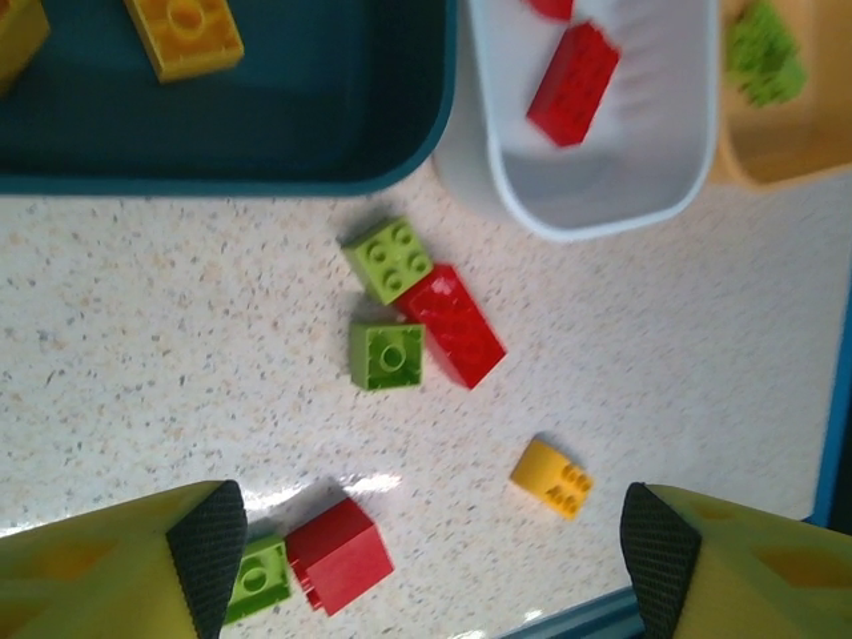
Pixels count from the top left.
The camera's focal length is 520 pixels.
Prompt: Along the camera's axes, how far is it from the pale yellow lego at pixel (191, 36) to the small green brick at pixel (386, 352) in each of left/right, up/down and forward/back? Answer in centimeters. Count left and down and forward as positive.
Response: (-6.8, +12.1, +6.5)

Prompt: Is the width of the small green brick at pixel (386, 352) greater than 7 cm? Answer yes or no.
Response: No.

